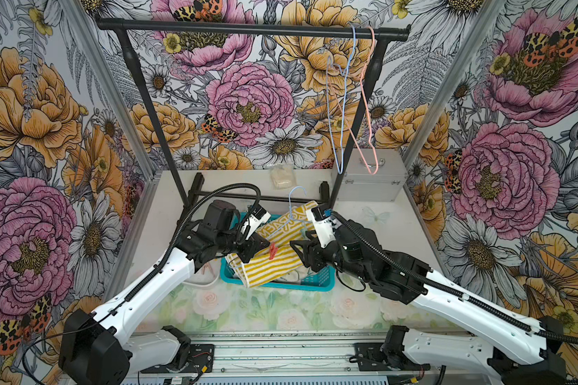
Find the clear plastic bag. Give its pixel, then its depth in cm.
(283, 175), 119.6 cm
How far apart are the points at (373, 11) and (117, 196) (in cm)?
107.0
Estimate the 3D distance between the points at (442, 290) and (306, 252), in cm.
25.6
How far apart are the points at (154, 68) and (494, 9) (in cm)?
105.1
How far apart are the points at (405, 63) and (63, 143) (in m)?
1.101
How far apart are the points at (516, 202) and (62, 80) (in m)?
1.287
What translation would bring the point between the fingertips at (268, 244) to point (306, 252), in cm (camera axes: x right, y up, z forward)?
8.4, 1.1, -16.5
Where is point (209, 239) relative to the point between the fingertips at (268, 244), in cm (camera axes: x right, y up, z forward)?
-13.5, 4.0, -15.8
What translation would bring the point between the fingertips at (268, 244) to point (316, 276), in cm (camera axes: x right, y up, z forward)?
16.5, -13.8, 14.4
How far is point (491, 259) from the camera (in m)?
0.789
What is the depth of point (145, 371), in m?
0.728
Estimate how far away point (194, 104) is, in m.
1.012
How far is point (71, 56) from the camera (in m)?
0.772
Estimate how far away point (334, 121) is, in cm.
107.2
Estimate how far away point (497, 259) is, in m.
0.768
